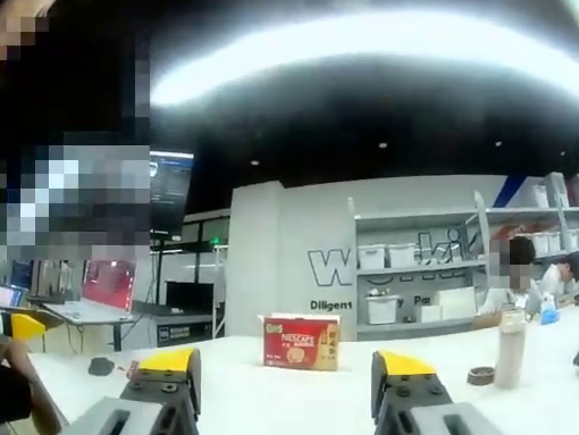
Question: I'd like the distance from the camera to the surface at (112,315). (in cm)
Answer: 60.0 centimeters.

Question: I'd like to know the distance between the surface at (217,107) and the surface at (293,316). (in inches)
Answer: 79.5 inches.

